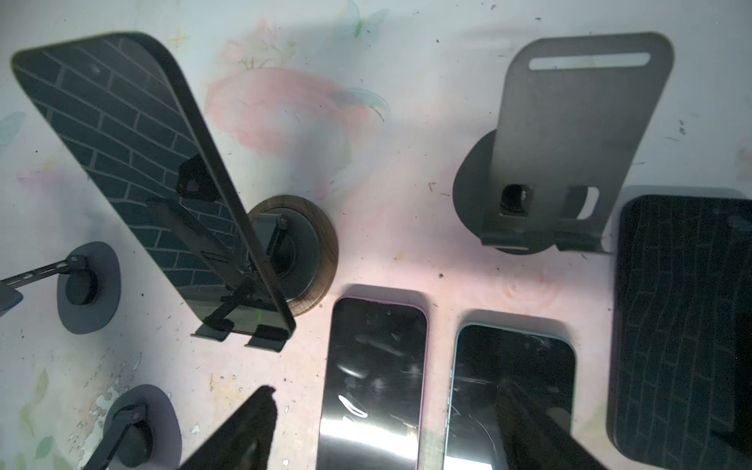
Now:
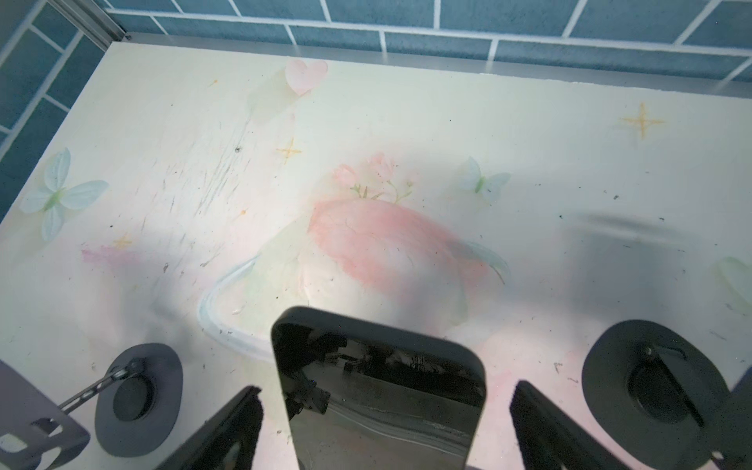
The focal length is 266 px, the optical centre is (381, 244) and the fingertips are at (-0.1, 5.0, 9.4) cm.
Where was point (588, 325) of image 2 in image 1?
[460, 141]
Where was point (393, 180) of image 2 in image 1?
[277, 44]
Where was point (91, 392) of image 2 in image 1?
[31, 275]
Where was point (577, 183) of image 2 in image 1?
[454, 2]
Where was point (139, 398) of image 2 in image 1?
[85, 285]
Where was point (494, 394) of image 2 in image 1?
[374, 221]
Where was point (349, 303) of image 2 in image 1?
[247, 172]
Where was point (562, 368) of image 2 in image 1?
[435, 186]
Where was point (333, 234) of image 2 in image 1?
[227, 111]
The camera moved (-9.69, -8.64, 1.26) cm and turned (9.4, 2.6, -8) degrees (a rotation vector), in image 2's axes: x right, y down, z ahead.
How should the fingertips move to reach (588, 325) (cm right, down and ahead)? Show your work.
Match in image 1: (460, 141)
Lens distortion: small
Without the rotation = (460, 141) rotated by (-9.4, -2.6, 8) degrees = (454, 200)
Parallax in x = 454 - 588 = -134 px
Pixels from centre = 454 - 381 = 73 px
Depth = (focal length * move right - pixels from centre * move ahead) / parallax = (266 * (-9.69) - 73 * 1.26) / (-134) = (-2577.54 - 91.98) / (-134) = -2669.52 / (-134) = 19.9 cm
Right of the camera ~ 15.5 cm
Down from the camera ~ 5.6 cm
From the fingertips = (right, down, depth) - fingertips = (15.5, 5.6, 19.9) - (-0.1, 5.0, 9.4) = (15.6, 0.6, 10.5) cm
Between the fingers? no
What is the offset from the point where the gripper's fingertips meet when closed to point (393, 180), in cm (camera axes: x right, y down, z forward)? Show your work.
Match in image 1: (277, 44)
Lens distortion: small
Without the rotation = (277, 44) rotated by (-9.4, -2.6, 8) degrees = (298, 91)
Parallax in x = 298 - 393 = -95 px
Pixels from centre = 298 - 381 = -83 px
Depth = (focal length * move right - pixels from centre * move ahead) / parallax = (266 * (-9.69) - (-83) * 1.26) / (-95) = (-2577.54 - (-104.58)) / (-95) = -2472.96 / (-95) = 26.0 cm
Right of the camera ~ 1.2 cm
Down from the camera ~ -5.9 cm
From the fingertips = (right, down, depth) - fingertips = (1.2, -5.9, 26.0) - (-0.1, 5.0, 9.4) = (1.3, -10.9, 16.6) cm
Between the fingers? no
